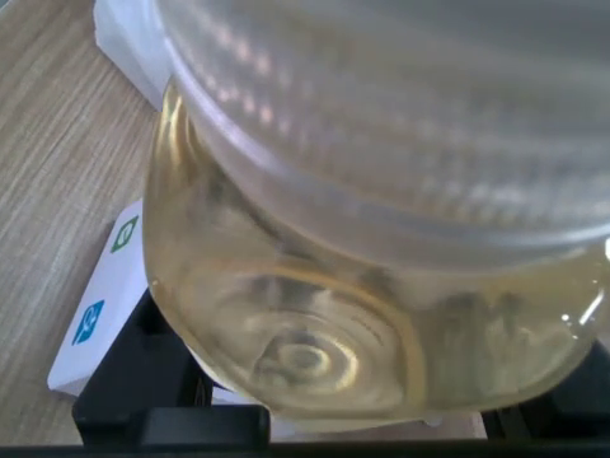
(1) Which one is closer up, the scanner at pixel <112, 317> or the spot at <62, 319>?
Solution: The scanner at pixel <112, 317>.
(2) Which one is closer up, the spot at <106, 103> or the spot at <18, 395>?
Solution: The spot at <18, 395>.
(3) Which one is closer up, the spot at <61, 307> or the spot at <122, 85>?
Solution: The spot at <61, 307>.
